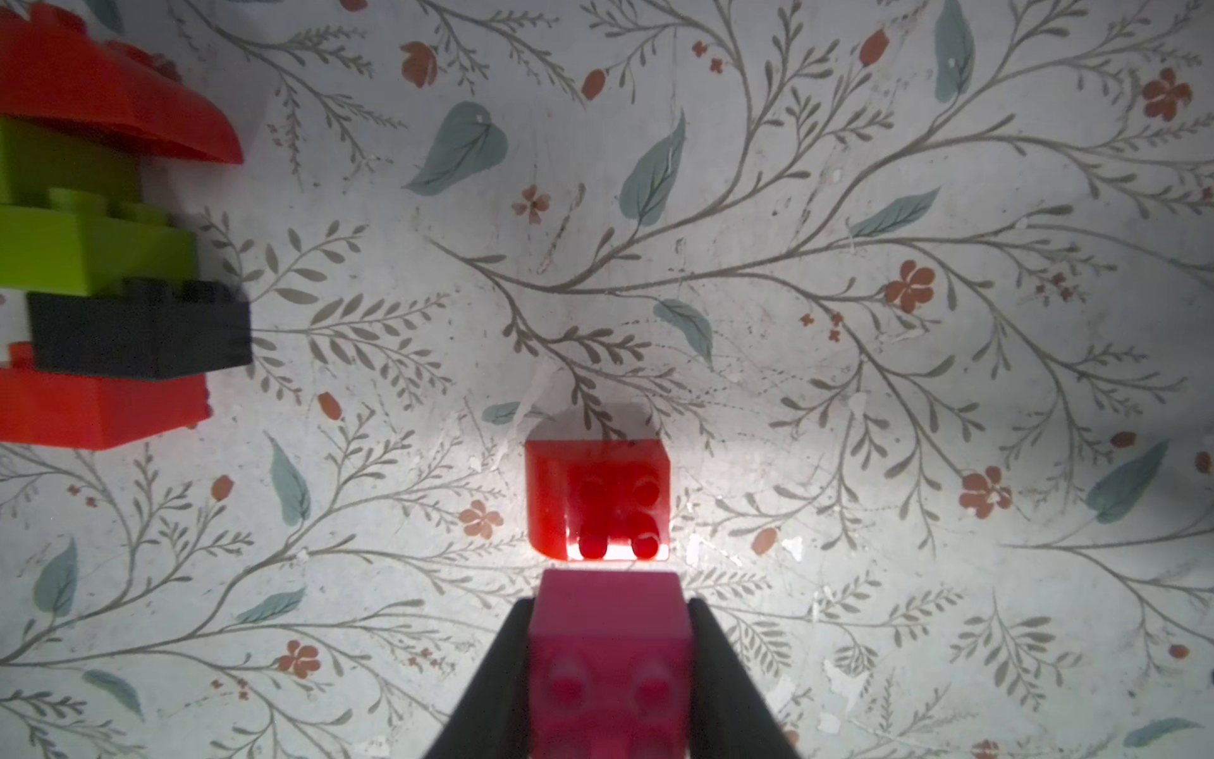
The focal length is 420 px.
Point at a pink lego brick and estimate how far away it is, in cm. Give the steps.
Pixel: (609, 639)
Edge pixels: (528, 664), (692, 664)
Span in pixels = 692 - 528 = 164 px
True span: about 2.9 cm
Depth = focal length * true span / span in pixels = 420 * 2.9 / 164 = 7.4 cm
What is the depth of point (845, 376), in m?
0.143
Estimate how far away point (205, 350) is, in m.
0.123
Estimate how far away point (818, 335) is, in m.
0.141
